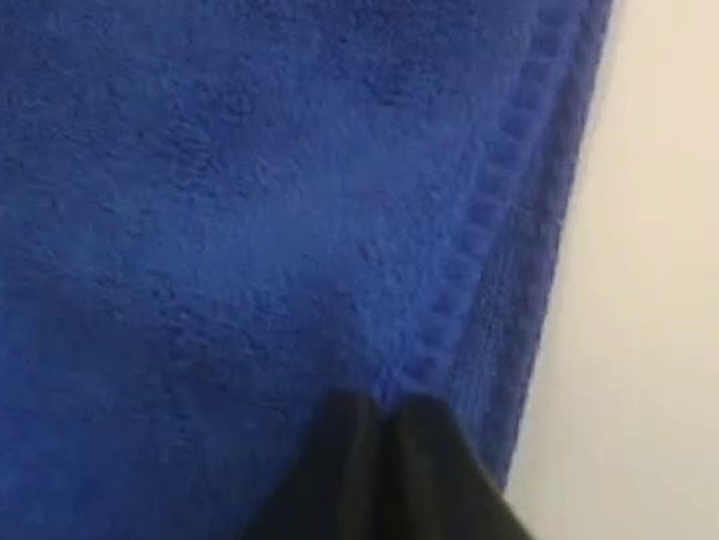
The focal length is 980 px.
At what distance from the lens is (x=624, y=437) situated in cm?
14.4

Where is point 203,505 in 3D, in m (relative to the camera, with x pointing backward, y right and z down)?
(-0.135, -0.021, 0.032)

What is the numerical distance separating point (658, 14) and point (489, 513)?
3.52 inches

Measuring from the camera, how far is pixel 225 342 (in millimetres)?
137

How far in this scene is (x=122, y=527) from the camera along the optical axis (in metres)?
0.135

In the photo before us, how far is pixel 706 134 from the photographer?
14.4 cm

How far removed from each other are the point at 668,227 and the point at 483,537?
0.075 metres

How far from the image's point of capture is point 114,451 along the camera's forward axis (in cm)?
13.7

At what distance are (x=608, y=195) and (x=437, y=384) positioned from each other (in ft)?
0.131

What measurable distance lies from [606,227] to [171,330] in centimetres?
6.5

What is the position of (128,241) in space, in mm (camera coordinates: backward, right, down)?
(-143, -33, -4)

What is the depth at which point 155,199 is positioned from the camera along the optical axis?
5.71 inches

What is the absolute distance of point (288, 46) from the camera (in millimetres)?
152

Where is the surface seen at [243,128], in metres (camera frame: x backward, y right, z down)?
(-0.148, -0.018, -0.022)

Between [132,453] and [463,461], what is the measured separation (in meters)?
0.056

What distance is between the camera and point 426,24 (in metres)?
0.150

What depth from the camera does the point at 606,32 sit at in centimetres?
14.8

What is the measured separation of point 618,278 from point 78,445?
8.1cm
